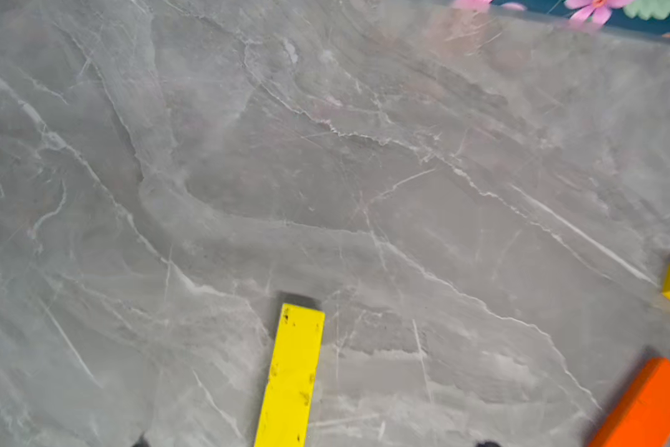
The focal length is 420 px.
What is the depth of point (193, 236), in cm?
29.4
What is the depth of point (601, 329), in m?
0.312
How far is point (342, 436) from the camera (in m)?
0.262
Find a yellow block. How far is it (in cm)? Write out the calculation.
Location: (289, 389)
Edge pixels: (266, 380), (314, 388)
Size in pixels = sqrt((314 - 266)**2 + (388 - 380)**2) = 49 px
Actual size ~ 2.9 cm
Distance from the camera = focal length * actual size / size in pixels = 420 * 2.9 / 49 = 24.9 cm
